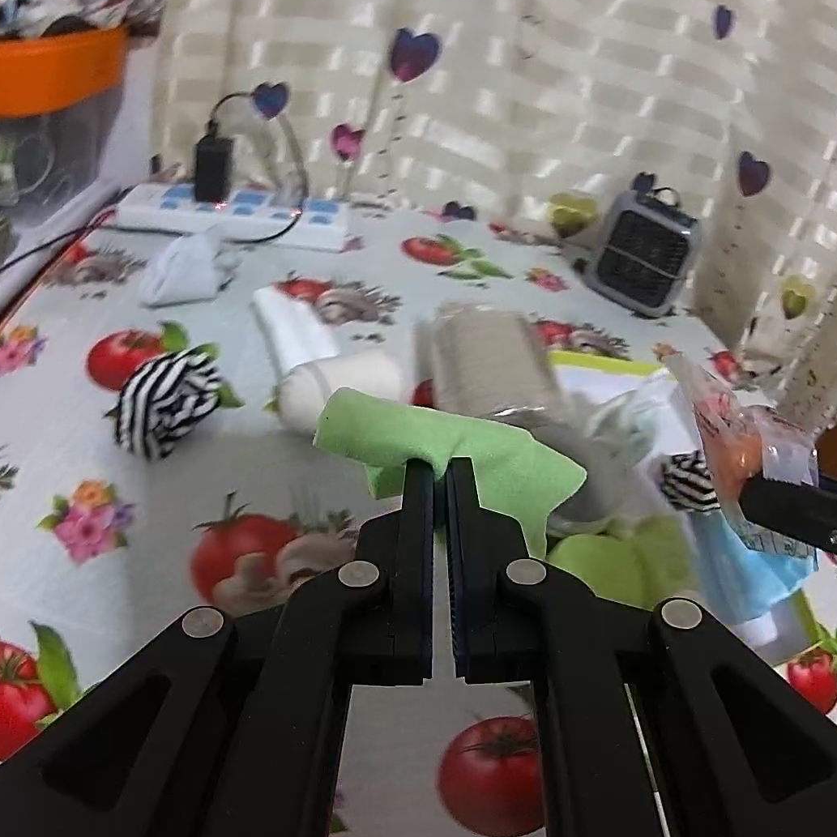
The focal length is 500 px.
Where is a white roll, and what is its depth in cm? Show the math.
Location: (372, 373)
Opposite edges: (279, 409), (400, 366)
Apparent size = √((400 - 279)² + (409 - 366)²) = 128 px
Actual size ≈ 8.1 cm
Depth = focal length · actual size / apparent size = 500 · 8.1 / 128 = 31.6 cm
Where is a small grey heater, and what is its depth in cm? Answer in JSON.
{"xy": [646, 249], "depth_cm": 53.3}
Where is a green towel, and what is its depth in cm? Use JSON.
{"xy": [524, 480], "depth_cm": 13.4}
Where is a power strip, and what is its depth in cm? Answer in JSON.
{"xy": [169, 209], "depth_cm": 45.4}
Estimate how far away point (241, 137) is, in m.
0.536
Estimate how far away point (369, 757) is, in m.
0.165
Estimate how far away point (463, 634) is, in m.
0.068
